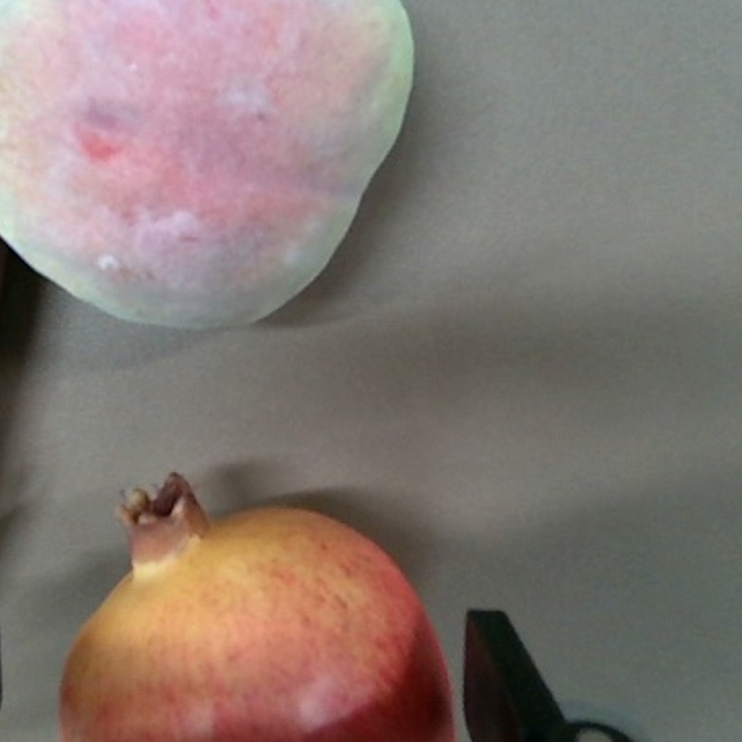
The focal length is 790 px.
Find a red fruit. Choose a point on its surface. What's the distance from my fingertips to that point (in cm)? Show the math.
Where the fingertips would meet: at (239, 624), depth ≈ 16.4 cm
Red fruit: at (256, 661), depth ≈ 12.8 cm
Ahead = object depth − fingertip depth = 12.8 − 16.4 = -3.6 cm
Right of the fingertips ≈ 0.5 cm
Down from the fingertips ≈ -0.7 cm
Straight-line distance = √(ahead² + right² + down²) = √((-3.6)² + 0.5² + (-0.7)²) = 3.7 cm
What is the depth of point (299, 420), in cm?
18.4
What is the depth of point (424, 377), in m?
0.181
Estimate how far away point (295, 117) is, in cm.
11.3
